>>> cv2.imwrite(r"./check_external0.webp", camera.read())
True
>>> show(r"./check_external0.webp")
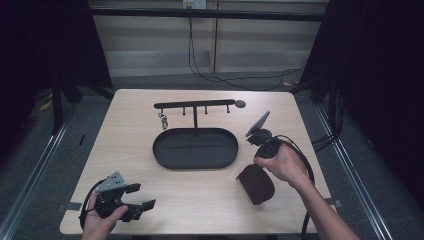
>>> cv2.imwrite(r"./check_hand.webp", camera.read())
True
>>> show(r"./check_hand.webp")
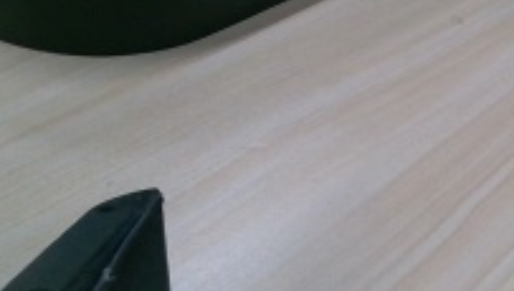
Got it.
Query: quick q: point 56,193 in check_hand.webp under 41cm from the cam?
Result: Yes.
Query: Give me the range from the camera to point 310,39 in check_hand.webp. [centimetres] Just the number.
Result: 22.5
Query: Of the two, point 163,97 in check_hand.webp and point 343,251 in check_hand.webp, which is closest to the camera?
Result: point 343,251 in check_hand.webp
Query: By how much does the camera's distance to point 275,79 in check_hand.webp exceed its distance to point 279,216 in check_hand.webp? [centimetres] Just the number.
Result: 3.6
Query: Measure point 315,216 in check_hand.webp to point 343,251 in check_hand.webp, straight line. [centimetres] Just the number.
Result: 1.5
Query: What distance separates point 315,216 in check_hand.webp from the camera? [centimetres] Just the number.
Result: 17.4
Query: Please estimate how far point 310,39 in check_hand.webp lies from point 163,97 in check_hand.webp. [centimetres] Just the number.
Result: 6.7
